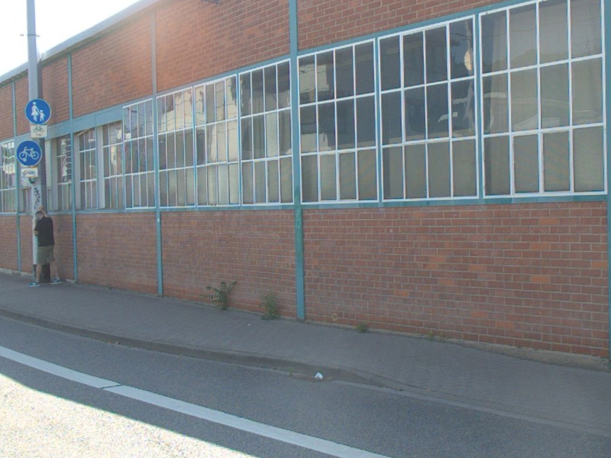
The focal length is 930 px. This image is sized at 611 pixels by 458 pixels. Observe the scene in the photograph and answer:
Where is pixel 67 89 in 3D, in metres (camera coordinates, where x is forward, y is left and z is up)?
(21.72, 5.53, 3.11)

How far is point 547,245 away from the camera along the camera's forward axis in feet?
31.7

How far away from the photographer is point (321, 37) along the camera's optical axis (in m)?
12.4

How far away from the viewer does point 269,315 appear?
1356 centimetres

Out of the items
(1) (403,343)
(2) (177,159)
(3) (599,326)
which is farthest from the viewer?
(2) (177,159)

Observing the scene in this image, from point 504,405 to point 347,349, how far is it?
2998 millimetres

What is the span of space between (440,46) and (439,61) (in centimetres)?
27

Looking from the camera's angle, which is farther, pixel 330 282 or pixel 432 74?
pixel 330 282

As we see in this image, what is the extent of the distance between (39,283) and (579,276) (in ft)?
49.9

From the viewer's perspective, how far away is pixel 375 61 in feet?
37.7

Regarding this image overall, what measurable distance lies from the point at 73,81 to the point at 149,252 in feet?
18.3

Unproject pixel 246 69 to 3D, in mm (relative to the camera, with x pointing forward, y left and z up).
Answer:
(14090, 887, 2294)

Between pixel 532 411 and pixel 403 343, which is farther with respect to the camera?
pixel 403 343

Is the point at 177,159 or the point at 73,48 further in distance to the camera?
the point at 73,48

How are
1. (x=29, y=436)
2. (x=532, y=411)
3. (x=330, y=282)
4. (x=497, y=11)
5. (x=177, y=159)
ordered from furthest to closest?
(x=177, y=159) → (x=330, y=282) → (x=497, y=11) → (x=532, y=411) → (x=29, y=436)

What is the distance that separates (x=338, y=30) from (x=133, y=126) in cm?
728

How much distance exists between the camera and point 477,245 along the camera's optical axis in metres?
10.4

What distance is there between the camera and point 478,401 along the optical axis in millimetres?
8295

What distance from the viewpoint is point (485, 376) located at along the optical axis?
30.2 feet

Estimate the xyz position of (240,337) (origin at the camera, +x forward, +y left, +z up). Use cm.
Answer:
(1207, 84, -135)

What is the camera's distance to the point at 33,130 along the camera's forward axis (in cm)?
2217

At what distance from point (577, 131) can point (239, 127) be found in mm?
6039

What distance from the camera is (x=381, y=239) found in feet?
38.2
